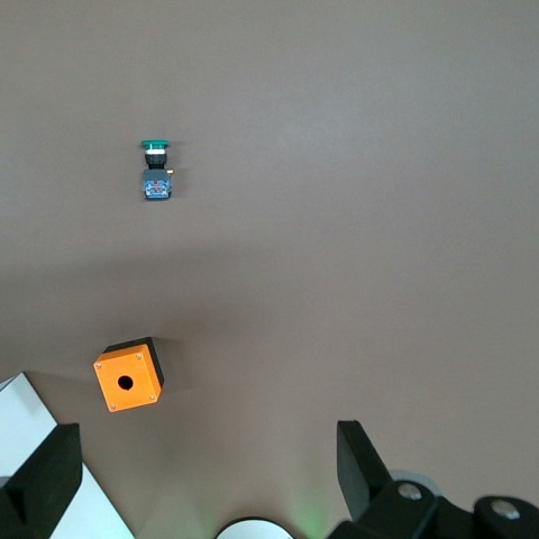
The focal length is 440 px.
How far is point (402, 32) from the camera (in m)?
0.567
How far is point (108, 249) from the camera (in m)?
0.634
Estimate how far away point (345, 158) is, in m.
0.602
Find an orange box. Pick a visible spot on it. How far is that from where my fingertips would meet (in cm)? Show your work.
Where the fingertips would meet: pixel (209, 429), depth ≈ 16.4 cm
Orange box: pixel (129, 375), depth ≈ 60.6 cm
Forward = object depth − fingertip depth = 60.6 − 16.4 = 44.2 cm
Right of the fingertips ≈ -14.1 cm
Down from the fingertips ≈ 8.6 cm
Straight-line distance = √(forward² + right² + down²) = √(44.2² + (-14.1)² + 8.6²) = 47.2 cm
